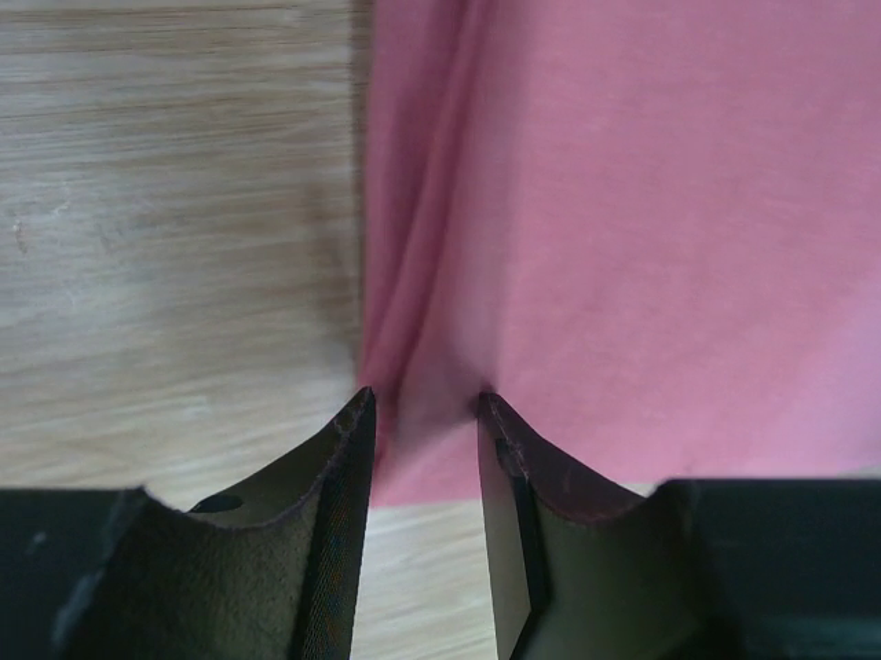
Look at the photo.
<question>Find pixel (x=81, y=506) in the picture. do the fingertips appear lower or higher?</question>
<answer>higher</answer>
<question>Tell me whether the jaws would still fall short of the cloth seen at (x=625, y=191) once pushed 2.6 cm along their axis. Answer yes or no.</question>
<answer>yes</answer>
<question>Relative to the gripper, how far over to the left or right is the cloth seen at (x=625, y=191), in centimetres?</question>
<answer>5.3 cm to the right</answer>
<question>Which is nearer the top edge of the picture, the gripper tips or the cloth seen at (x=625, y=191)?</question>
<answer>the cloth seen at (x=625, y=191)</answer>
